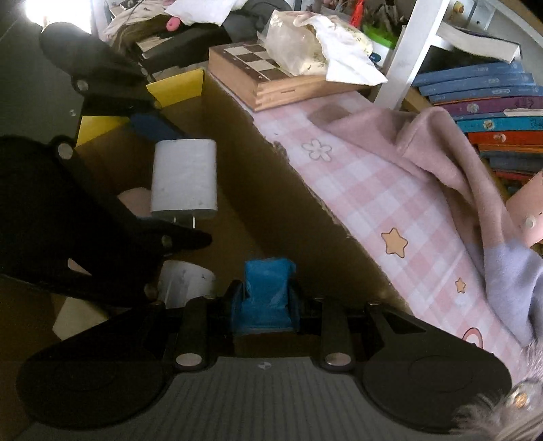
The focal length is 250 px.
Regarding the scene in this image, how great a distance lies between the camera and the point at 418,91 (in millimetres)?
354

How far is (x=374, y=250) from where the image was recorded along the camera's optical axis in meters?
0.24

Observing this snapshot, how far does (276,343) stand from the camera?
18.0cm

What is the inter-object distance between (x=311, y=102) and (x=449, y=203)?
9.77 inches

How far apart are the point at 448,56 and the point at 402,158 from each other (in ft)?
0.83

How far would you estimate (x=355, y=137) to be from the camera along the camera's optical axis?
0.29 metres

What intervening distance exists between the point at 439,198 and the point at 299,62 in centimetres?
26.0

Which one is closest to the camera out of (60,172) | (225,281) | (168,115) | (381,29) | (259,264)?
(60,172)

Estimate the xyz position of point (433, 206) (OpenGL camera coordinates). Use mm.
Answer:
(223, 27, -280)

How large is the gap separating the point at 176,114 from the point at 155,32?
469 millimetres

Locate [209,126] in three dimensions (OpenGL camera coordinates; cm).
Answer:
(-4.4, 8.0, -18.8)

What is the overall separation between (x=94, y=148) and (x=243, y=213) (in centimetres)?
13.6

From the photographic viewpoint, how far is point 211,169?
15.9cm

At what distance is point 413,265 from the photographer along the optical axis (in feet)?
0.78

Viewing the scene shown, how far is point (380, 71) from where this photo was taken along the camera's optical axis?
347 mm

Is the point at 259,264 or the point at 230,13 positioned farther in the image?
the point at 230,13

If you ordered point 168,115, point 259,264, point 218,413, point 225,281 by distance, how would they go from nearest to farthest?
point 218,413, point 259,264, point 168,115, point 225,281

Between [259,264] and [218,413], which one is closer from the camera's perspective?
[218,413]

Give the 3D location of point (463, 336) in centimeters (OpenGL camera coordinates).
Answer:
(22.6, -12.5, -20.1)

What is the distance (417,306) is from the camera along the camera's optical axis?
0.705 feet

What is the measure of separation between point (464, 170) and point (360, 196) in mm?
147

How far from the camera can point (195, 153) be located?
0.16m

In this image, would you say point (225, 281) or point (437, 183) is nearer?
point (225, 281)
